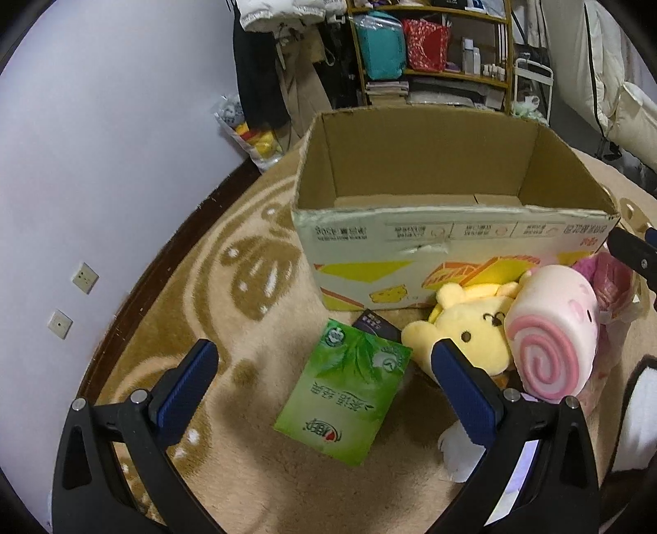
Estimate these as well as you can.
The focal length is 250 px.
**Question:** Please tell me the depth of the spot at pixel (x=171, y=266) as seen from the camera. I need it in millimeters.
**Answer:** About 957 mm.

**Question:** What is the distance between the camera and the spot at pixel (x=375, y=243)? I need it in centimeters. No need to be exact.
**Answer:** About 13 cm.

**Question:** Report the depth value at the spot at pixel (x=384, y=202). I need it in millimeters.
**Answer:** About 270 mm.

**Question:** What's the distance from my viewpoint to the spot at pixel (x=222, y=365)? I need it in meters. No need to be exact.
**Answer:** About 0.21 m.

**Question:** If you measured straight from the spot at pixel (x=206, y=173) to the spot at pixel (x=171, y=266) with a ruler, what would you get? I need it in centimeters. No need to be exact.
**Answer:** About 45 cm.

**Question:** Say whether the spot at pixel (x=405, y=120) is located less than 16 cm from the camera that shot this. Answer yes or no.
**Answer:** No.

